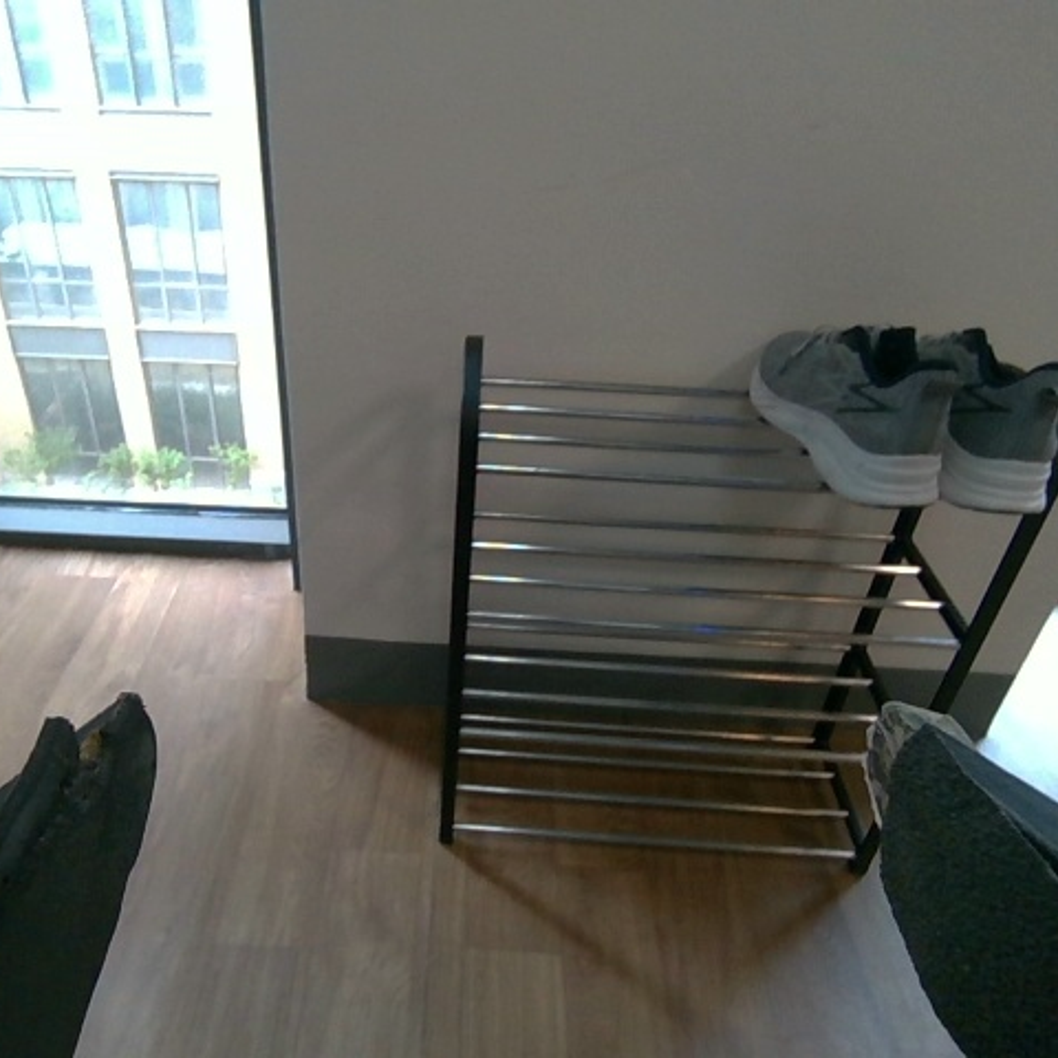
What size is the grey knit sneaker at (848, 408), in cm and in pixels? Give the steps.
Real size ≈ 14.0 cm
Endpoints: (836, 490), (862, 326)
Apparent size = √((862 - 836)² + (490 - 326)²) = 166 px
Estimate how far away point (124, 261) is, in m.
1.420
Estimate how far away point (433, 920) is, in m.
0.884
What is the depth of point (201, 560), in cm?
145.2
